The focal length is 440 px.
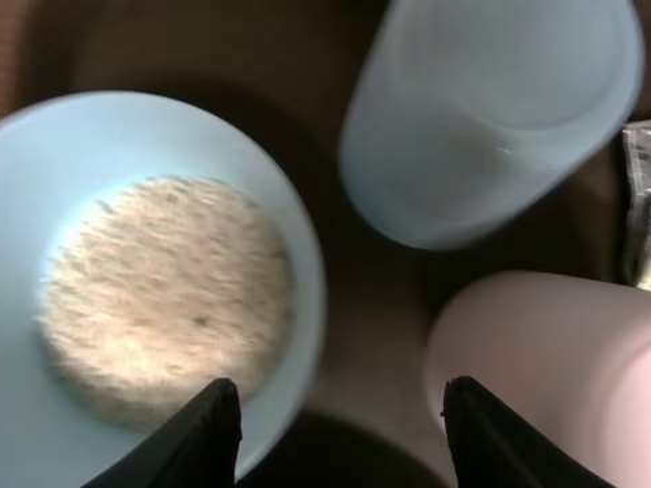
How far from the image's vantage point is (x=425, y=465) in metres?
0.16

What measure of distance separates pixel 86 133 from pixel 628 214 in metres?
0.19

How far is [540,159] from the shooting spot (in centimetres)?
9.4

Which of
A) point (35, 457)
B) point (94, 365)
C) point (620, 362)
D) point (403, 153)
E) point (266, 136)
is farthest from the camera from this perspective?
point (266, 136)

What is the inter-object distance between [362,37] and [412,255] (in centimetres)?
9.3

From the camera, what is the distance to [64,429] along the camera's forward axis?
5.73 inches

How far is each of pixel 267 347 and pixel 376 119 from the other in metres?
0.09

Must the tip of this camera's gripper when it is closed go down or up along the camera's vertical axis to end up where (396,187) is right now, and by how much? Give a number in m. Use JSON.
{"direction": "up", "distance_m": 0.050}

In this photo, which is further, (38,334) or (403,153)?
(38,334)

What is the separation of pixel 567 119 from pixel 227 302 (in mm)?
118

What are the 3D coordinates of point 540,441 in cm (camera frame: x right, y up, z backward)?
(3.2, -2.9, -6.4)

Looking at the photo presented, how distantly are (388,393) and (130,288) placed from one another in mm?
102

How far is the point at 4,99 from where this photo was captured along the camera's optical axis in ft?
0.60

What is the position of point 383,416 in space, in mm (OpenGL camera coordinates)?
(22, -66, -167)

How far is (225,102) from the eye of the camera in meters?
0.18

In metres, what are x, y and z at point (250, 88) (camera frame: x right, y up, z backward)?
(-0.031, 0.064, -0.181)

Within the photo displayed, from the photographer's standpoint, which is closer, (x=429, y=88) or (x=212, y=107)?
(x=429, y=88)

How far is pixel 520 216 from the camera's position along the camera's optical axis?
17.3cm

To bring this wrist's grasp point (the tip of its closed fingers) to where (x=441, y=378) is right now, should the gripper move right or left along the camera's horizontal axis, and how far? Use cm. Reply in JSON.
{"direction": "right", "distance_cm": 3.7}

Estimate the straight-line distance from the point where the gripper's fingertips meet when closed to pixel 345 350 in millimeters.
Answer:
75

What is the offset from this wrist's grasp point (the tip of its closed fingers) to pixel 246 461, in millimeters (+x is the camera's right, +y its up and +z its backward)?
(-25, -26, -26)

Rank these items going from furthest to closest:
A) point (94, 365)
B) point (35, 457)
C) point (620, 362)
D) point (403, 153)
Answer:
point (94, 365) → point (35, 457) → point (403, 153) → point (620, 362)

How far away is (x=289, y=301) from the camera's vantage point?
16.1cm

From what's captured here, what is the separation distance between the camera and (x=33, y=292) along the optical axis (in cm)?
15.7

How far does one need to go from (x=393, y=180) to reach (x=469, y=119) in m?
0.04

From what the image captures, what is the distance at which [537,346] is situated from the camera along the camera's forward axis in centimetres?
10.2

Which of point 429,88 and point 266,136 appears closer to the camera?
point 429,88
